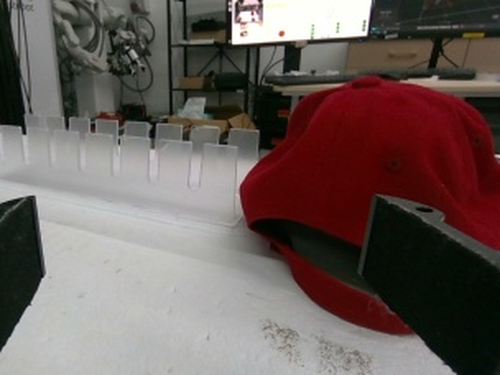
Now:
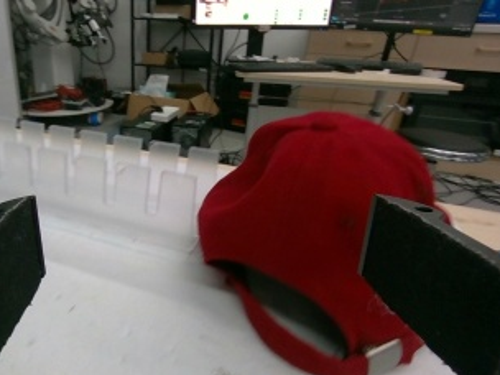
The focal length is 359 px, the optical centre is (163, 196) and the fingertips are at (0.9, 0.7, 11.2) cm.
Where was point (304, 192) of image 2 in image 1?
[348, 140]
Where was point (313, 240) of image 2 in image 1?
[359, 186]
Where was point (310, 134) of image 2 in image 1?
[351, 91]
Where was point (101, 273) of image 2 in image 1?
[146, 244]
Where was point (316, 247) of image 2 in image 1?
[363, 192]
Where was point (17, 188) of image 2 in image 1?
[66, 175]
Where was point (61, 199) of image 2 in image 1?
[107, 183]
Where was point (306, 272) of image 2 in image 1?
[354, 218]
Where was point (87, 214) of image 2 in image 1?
[132, 197]
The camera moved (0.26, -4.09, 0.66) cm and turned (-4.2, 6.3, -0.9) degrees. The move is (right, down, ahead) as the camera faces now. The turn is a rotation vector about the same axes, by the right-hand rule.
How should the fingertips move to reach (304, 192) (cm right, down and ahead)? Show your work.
Match in image 1: (348, 140)
Lens distortion: small
Without the rotation = (348, 140) rotated by (4.2, -6.3, 0.9) degrees = (304, 119)
Shift in y = 119 - 192 = -73 px
Pixels from centre = 119 - 196 = -77 px
Depth = (focal length · move down - pixels from centre · move ahead) / shift = (359 · (-4.09) - (-77) · 0.66) / (-73) = (-1468.31 - (-50.82)) / (-73) = -1417.49 / (-73) = 19.4 cm
Right of the camera = (x - centre x) · depth / focal length = (304 - 163) · 19.4 / 359 = 7.6 cm
Down from the camera = (y - centre y) · depth / focal length = (192 - 196) · 19.4 / 359 = -0.2 cm
Offset = (right, down, depth) - fingertips = (7.6, -0.2, 19.4) - (0.9, 0.7, 11.2) = (6.7, -0.9, 8.2) cm
Is that point where the fingertips would close? no
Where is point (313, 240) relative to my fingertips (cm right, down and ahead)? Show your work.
Match in image 1: (359, 186)
Lens distortion: small
Without the rotation = (359, 186) rotated by (4.2, -6.3, 0.9) degrees = (311, 163)
Shift in y = 163 - 240 = -77 px
Pixels from centre = 163 - 196 = -33 px
Depth = (focal length · move down - pixels from centre · move ahead) / shift = (359 · (-4.09) - (-33) · 0.66) / (-77) = (-1468.31 - (-21.78)) / (-77) = -1446.53 / (-77) = 18.8 cm
Right of the camera = (x - centre x) · depth / focal length = (313 - 163) · 18.8 / 359 = 7.9 cm
Down from the camera = (y - centre y) · depth / focal length = (240 - 196) · 18.8 / 359 = 2.3 cm
Offset = (right, down, depth) - fingertips = (7.9, 2.3, 18.8) - (0.9, 0.7, 11.2) = (7.0, 1.6, 7.6) cm
Is that point where the fingertips would close? no
